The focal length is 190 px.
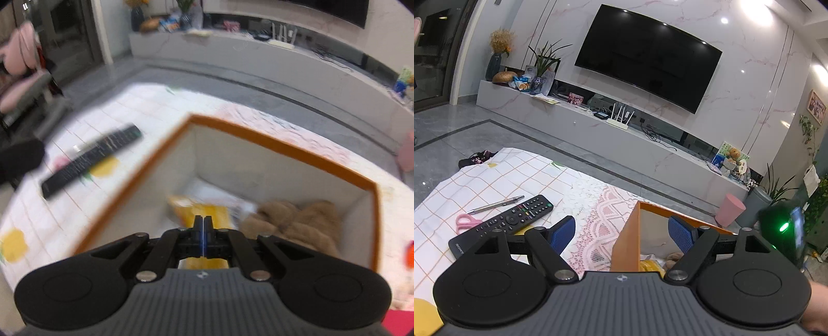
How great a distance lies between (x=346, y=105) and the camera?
1067 mm

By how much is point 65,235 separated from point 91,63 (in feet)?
7.369

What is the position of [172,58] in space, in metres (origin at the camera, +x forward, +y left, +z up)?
(1.614, 0.304, 1.103)

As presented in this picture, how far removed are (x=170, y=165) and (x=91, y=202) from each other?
16.3 cm

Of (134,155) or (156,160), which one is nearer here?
(156,160)

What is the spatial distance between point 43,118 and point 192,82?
3.865 feet

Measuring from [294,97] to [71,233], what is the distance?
140.7 cm

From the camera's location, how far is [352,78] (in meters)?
0.906

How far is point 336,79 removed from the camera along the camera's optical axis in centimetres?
98.7

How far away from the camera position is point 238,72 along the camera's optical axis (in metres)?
1.398

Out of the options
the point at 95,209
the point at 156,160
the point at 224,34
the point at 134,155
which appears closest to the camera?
the point at 156,160

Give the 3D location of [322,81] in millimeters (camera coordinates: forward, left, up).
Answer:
(1065, -831, 651)

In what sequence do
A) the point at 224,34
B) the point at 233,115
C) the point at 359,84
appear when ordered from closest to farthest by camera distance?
the point at 233,115 < the point at 359,84 < the point at 224,34

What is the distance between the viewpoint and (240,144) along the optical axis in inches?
7.46

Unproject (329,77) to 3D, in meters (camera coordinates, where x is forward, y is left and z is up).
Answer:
(1.017, -0.864, 0.666)

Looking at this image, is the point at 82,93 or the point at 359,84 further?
the point at 82,93

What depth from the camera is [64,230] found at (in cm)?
22.6

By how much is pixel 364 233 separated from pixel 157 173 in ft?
0.672

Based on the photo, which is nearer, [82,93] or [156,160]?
[156,160]

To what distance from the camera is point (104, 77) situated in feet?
4.931

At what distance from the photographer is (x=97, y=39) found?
150.6 cm

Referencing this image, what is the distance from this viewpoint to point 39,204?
0.249m

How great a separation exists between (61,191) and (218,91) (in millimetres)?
1140
